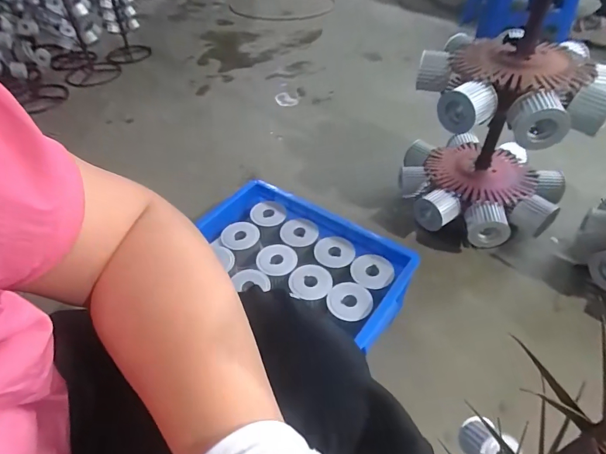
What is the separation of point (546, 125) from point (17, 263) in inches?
27.47

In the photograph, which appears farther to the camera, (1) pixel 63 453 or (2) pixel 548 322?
(2) pixel 548 322

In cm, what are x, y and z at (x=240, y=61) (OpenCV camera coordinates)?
(-28.1, -73.7, 174.7)

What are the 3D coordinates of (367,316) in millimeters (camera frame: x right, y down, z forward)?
(106, 149, 651)

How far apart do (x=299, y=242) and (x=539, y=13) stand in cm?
56.0

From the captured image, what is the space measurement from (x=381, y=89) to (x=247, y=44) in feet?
2.73

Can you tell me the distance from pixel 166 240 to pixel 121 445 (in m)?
0.17

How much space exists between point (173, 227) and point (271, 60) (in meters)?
1.53

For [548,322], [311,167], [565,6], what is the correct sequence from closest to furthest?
[548,322] → [311,167] → [565,6]

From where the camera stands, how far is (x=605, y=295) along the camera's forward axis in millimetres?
770

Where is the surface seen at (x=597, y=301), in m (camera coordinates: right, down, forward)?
(0.564, 0.143, 0.771)

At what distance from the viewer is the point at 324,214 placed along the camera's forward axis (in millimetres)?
795

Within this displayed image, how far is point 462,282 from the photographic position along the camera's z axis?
85.7cm

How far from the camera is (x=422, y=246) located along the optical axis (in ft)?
3.02

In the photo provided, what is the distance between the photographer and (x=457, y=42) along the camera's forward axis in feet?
2.69

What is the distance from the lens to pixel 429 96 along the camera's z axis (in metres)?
1.22

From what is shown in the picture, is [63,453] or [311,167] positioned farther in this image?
[311,167]

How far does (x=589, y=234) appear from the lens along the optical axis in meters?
0.80

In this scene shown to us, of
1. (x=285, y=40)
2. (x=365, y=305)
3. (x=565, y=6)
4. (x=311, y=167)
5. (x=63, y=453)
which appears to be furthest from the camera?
(x=285, y=40)

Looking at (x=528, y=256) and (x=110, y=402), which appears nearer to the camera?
(x=110, y=402)

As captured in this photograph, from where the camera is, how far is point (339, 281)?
71.2 cm

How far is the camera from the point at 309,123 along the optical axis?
4.321ft

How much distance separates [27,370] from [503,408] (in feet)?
2.28
